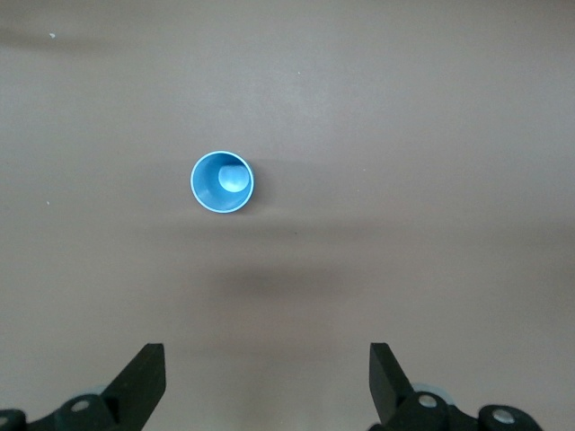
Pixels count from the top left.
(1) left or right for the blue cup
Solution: left
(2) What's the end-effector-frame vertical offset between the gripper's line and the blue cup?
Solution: 9.4 cm up
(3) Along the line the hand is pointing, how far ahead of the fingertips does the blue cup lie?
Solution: 38.2 cm
